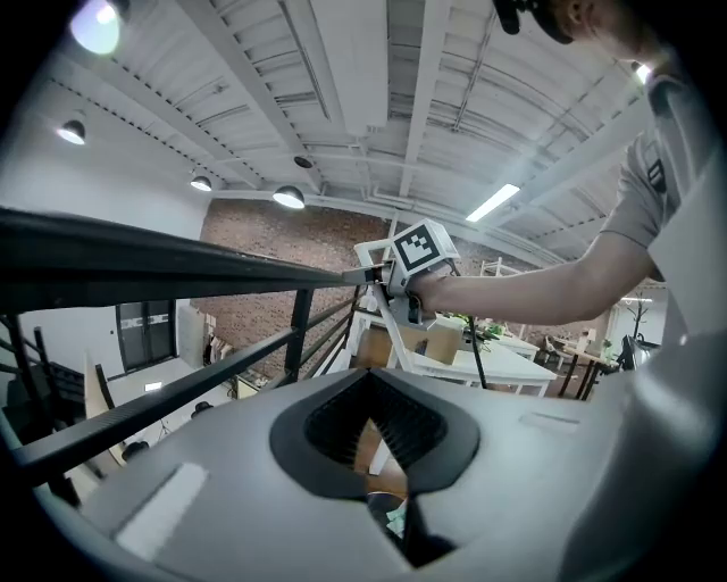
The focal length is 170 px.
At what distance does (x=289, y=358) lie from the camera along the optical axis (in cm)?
60.3

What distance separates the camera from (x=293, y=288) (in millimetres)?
480

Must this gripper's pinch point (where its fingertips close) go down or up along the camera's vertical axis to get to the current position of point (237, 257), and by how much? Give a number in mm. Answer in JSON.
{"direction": "up", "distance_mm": 100}

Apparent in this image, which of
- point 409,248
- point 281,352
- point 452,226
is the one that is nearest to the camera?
point 409,248

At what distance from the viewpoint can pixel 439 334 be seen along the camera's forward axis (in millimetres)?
592

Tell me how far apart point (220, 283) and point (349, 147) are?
2.601 metres

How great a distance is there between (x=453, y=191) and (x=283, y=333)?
3586 mm

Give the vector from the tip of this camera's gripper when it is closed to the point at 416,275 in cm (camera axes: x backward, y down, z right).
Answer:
(-14.8, -6.9, 7.2)

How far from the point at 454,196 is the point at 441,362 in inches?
137.29

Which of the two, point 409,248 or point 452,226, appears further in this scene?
point 452,226

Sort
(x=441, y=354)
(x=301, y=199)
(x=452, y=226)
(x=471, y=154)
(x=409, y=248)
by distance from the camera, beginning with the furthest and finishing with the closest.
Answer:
1. (x=452, y=226)
2. (x=301, y=199)
3. (x=471, y=154)
4. (x=441, y=354)
5. (x=409, y=248)

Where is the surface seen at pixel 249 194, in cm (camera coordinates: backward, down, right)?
(-382.9, -247.0, -312.0)

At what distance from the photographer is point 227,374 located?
0.263 metres

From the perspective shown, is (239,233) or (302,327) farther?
(239,233)

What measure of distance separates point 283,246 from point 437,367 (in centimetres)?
410.5

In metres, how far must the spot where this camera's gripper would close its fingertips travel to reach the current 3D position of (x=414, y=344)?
0.582

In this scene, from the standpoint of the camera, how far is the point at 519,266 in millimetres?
3289

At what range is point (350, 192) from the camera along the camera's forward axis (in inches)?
146.71

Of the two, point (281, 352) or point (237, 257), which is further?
point (281, 352)

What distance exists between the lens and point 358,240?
11.993ft

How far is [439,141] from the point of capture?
178.5 cm

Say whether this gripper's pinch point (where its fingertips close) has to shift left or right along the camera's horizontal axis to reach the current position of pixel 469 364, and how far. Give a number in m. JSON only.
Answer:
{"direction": "right", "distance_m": 0.420}

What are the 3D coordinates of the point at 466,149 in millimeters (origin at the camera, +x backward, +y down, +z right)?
(-1748, -1841, 1372)

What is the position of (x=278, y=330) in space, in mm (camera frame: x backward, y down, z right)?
(-3842, 1076, -2072)

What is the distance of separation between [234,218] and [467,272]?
610.4cm

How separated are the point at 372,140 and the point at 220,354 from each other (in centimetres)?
578.0

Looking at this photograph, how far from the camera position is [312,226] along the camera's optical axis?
3745mm
